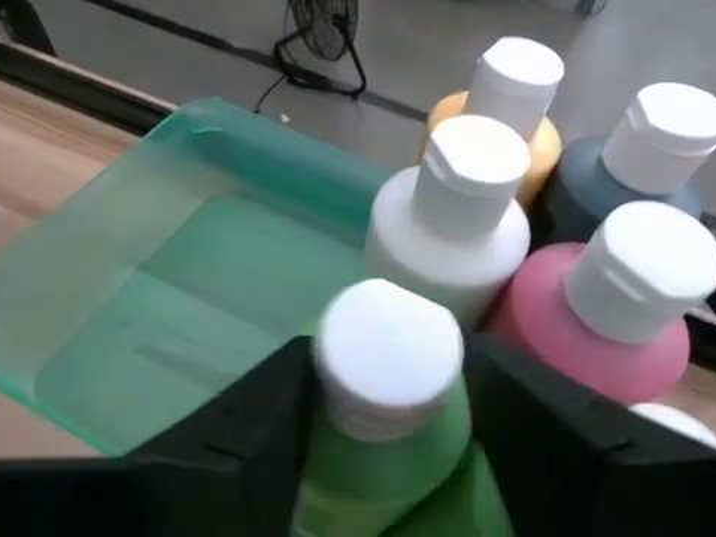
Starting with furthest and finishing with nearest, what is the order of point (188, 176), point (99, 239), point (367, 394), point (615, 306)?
point (188, 176) → point (99, 239) → point (615, 306) → point (367, 394)

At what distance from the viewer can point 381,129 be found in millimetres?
1758

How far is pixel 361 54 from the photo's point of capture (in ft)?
6.694

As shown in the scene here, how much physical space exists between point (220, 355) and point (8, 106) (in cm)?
27.4

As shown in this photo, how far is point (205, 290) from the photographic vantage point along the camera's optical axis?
283 mm

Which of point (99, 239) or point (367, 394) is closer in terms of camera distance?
point (367, 394)

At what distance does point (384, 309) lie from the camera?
0.092m

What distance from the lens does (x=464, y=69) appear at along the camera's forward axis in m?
2.065

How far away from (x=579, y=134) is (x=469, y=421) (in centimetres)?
204.2

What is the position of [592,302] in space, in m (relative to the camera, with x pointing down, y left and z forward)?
(0.008, -0.057, 0.118)

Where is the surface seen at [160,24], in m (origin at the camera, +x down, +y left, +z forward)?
(-1.031, 0.835, 2.017)

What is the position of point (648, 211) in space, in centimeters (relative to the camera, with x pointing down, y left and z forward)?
(-1.4, -6.9, 11.5)

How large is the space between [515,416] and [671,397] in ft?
0.824

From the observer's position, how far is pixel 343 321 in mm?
89

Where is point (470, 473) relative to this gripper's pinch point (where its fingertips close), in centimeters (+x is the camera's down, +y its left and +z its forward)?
(2.4, -1.4, -0.8)

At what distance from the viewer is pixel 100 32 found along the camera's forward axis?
1.943 metres

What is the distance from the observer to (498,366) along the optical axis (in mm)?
87

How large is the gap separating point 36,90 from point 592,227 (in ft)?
1.335

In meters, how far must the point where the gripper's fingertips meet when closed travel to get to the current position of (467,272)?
0.039

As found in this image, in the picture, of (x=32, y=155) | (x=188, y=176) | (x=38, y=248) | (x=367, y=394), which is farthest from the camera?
(x=32, y=155)

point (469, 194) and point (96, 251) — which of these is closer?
point (469, 194)

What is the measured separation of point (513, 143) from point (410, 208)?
33 millimetres

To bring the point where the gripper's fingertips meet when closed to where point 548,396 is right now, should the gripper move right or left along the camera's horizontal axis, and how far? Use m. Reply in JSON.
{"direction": "right", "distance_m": 0.020}

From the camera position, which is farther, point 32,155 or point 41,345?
point 32,155

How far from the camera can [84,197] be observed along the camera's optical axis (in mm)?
231

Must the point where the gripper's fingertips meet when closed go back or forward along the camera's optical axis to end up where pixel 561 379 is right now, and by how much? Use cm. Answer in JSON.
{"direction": "back", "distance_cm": 2.9}

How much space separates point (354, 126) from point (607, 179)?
65.42 inches
